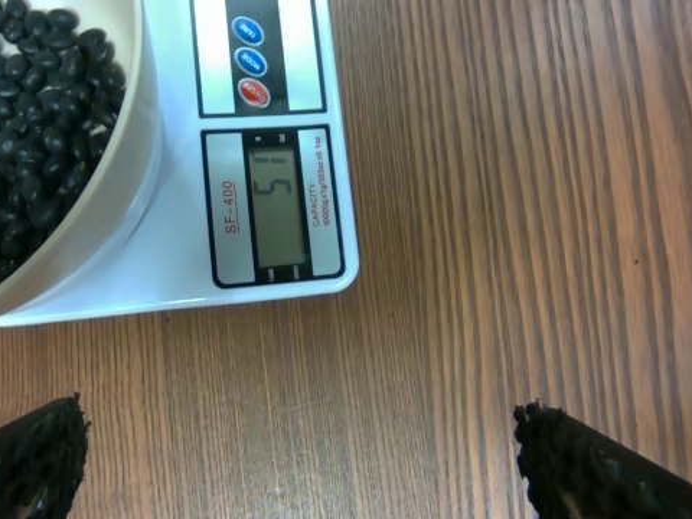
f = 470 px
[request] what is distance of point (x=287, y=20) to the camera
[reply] 211 millimetres
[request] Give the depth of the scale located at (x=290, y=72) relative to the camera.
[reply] 208 millimetres
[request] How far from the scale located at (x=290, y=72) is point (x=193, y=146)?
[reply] 55 millimetres
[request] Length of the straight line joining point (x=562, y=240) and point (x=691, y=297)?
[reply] 69 millimetres
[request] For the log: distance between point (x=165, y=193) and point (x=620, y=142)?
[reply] 220 millimetres
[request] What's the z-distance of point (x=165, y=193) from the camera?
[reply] 192 millimetres
